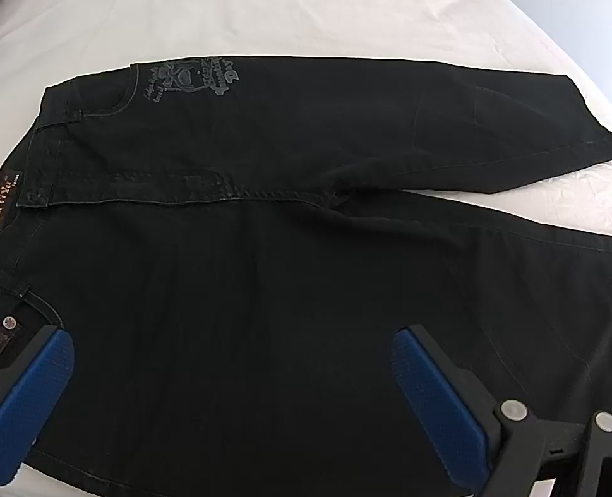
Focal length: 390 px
How far into the scene is the spot at pixel (14,416), counting from the camera, in cm?

6.2 centimetres.

how far away is the spot at pixel (26,367) from the camera in this shot
Give it in cm.

7.4 centimetres.

Quick one: depth of the spot at pixel (36,406), in cm?

7.4 centimetres.

